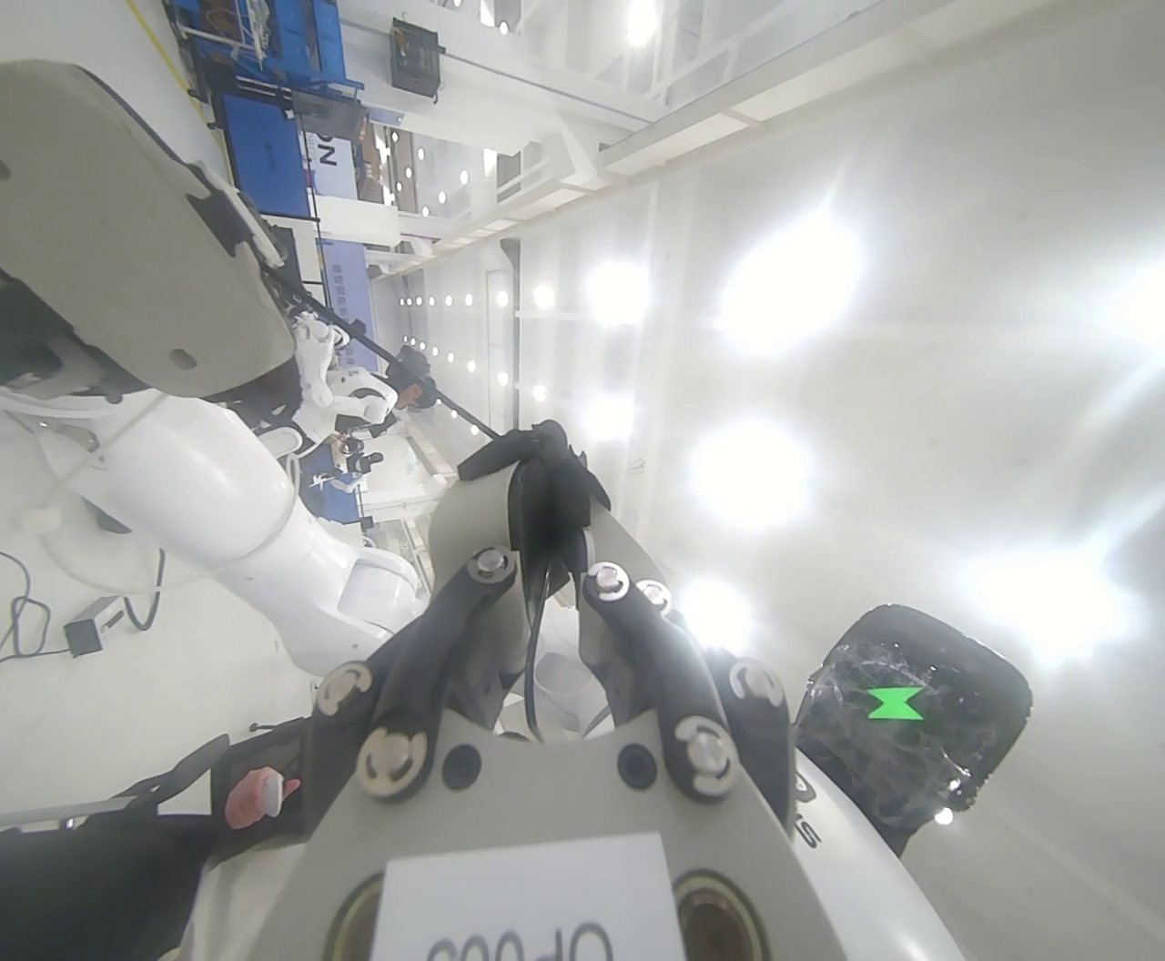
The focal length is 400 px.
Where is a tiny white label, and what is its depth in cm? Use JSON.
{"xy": [596, 899], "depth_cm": 4.9}
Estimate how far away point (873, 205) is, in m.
3.744
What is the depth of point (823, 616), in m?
4.129
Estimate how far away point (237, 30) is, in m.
3.843
